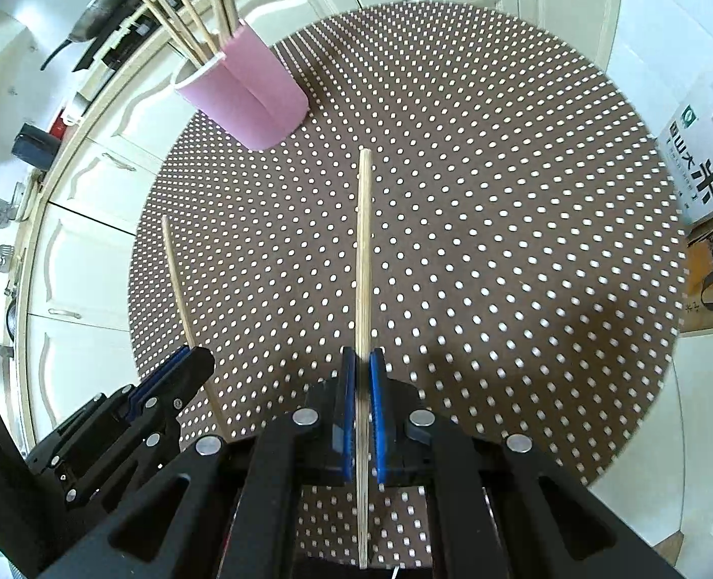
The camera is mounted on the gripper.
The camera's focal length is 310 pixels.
- Compare pixel column 456, row 462 with pixel column 329, row 240: which one is closer to the camera?
- Pixel column 456, row 462.
- Guess how far pixel column 125, row 346 is from the lens. Give it in meters.
- About 1.009 m.
- Distance of pixel column 408, row 394 from the lens in meters?
- About 0.093 m.
